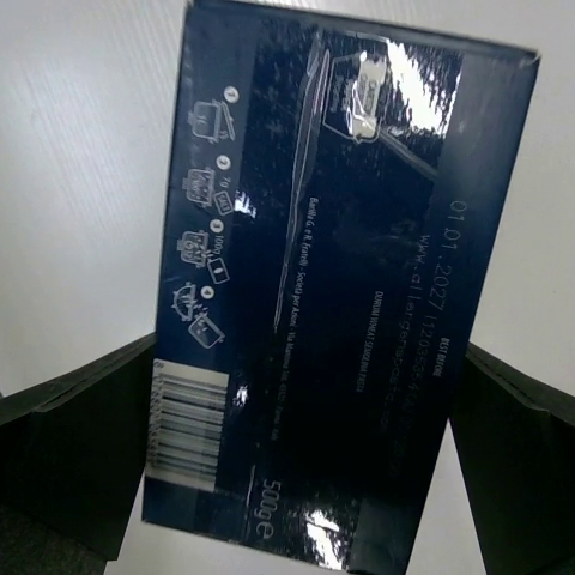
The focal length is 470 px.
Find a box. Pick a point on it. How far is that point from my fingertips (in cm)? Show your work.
Where the fingertips would meet: pixel (303, 344), depth ≈ 14.9 cm
Box: pixel (322, 288), depth ≈ 11.6 cm
Forward = object depth - fingertip depth = 11.6 - 14.9 = -3.3 cm
Right of the fingertips ≈ 0.6 cm
Down from the fingertips ≈ -1.8 cm
Total distance = sqrt(forward^2 + right^2 + down^2) = sqrt((-3.3)^2 + 0.6^2 + (-1.8)^2) = 3.8 cm
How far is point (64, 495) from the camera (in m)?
0.090
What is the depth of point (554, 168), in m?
0.297
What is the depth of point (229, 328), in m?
0.120
